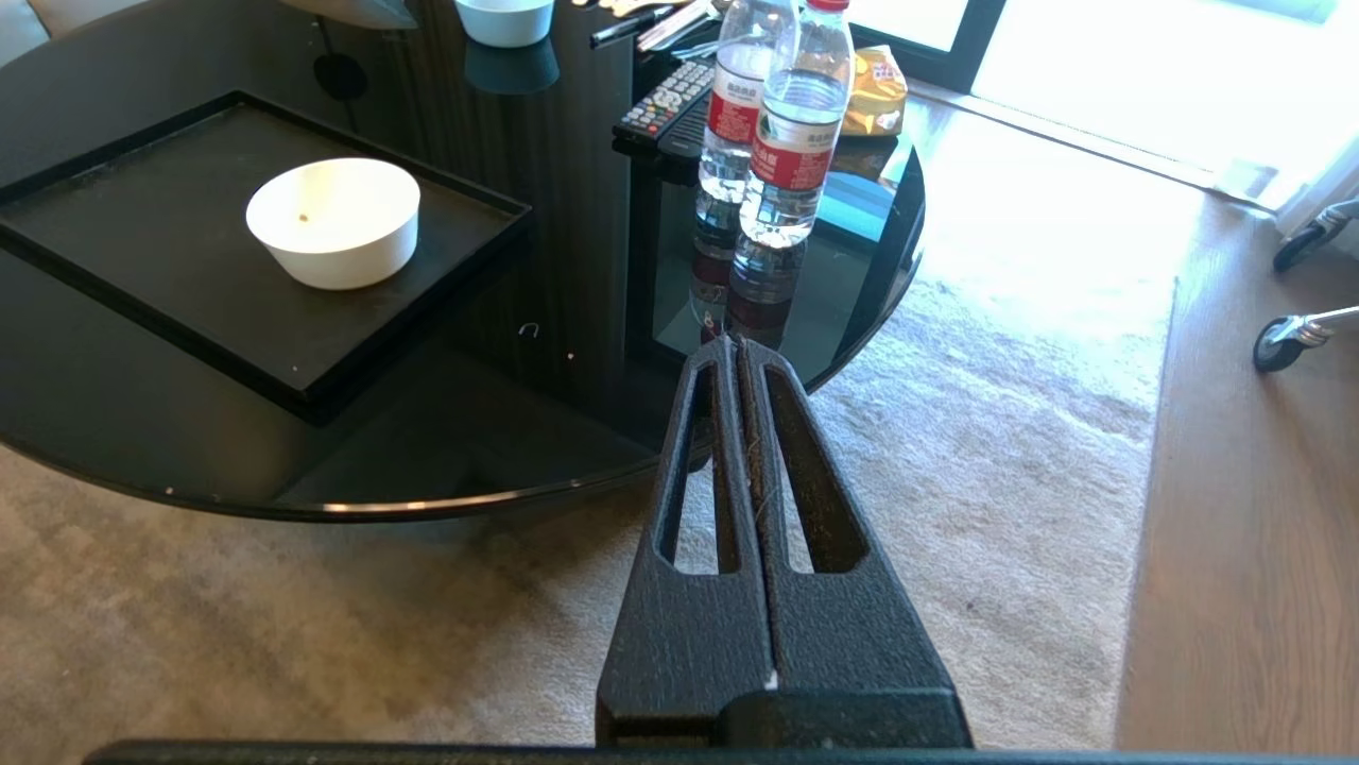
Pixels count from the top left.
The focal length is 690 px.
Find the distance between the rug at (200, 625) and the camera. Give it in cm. 77.3cm
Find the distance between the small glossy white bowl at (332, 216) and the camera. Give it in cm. 54.5cm
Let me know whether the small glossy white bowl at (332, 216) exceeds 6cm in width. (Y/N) Y
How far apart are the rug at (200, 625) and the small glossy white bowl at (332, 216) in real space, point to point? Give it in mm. 537mm
